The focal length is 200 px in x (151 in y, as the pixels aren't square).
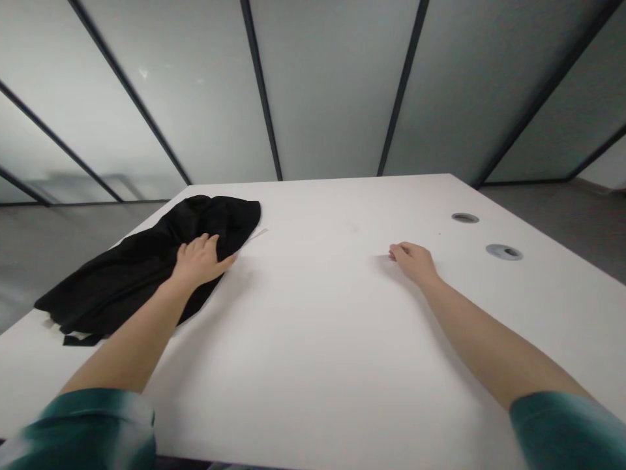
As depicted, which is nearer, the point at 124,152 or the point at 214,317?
the point at 214,317

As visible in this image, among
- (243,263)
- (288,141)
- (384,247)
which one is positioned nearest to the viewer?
(243,263)

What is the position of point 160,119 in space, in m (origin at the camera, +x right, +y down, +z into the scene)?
(-1.303, -1.307, 1.644)

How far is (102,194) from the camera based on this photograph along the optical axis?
97.10 inches

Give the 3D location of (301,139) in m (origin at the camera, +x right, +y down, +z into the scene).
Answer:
(-0.107, -1.135, 1.826)

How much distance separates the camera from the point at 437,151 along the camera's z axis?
1958 mm

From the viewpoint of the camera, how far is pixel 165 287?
1.037ft

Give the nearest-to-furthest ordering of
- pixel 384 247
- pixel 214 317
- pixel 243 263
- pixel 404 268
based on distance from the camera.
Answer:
pixel 214 317
pixel 404 268
pixel 243 263
pixel 384 247

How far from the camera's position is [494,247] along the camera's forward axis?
1.779ft

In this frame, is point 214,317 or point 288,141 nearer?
point 214,317

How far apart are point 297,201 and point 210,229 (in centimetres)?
36.7

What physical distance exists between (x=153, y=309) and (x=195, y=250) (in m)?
0.15

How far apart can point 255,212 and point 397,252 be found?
481 mm

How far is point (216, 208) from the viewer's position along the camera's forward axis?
2.063 feet

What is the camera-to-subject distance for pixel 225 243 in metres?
0.54

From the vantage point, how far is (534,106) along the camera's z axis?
167.5 cm

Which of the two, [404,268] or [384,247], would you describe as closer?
[404,268]

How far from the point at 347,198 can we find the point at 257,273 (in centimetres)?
53.4

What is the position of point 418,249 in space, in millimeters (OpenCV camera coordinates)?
(218, 41, 440)

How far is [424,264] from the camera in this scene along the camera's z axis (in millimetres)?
418

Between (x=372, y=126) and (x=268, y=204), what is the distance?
1.57 meters

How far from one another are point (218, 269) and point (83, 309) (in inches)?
9.77

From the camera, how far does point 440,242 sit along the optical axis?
1.849 ft
